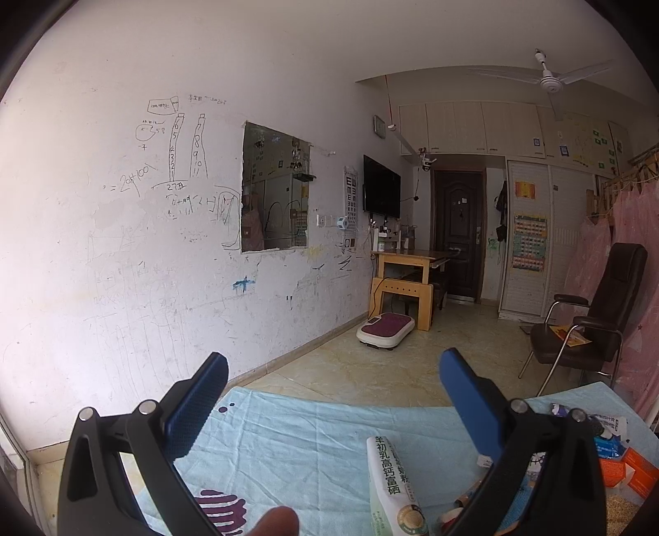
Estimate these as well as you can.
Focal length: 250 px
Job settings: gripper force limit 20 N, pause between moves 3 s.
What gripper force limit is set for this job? The gripper force limit is set to 20 N.
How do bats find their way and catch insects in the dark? Many bats use echolocation, making high-pitched calls and listening for the echoes.
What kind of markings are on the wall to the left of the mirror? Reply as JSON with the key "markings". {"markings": "hand-drawn scribbles and writing"}
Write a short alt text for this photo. A gripper reaches over a cloth-covered surface in a lived-in room with a chair, a wooden table and a wall-mounted screen.
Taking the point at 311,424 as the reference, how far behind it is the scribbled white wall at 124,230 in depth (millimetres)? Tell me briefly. Just about 537 millimetres.
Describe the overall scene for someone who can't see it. This is a room with pale walls, a tiled floor and a dark door at the far end. A wooden table stands along the left wall below a mounted screen, and a dark chair sits on the right near some pink fabric. In the foreground, the gripper's two jaws hang over a surface covered with a cloth, with packaged items on the right.
